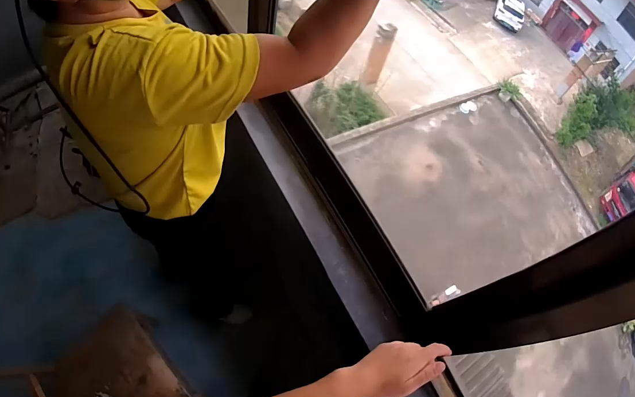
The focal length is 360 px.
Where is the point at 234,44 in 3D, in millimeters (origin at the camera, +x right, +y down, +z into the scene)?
(-100, -191, 399)

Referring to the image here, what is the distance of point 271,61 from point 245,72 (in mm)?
37

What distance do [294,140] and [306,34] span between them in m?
0.512

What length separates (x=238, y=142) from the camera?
1.093 metres

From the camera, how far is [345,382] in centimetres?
40.0

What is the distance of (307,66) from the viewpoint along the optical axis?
430mm

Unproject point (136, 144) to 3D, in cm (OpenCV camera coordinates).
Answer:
(-25.9, -7.9, 45.8)

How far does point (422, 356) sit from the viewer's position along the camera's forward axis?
41.9 cm

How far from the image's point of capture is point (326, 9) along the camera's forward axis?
405 mm

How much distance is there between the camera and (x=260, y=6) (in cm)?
78.4

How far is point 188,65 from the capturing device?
0.373 metres

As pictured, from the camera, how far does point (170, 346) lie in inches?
52.10

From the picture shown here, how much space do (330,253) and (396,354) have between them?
0.418 m

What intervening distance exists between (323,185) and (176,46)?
568 millimetres

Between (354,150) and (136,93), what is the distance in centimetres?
600.7

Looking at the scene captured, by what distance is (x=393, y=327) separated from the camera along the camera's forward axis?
30.08 inches

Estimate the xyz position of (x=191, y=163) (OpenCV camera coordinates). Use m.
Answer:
(-0.229, -0.064, 0.613)
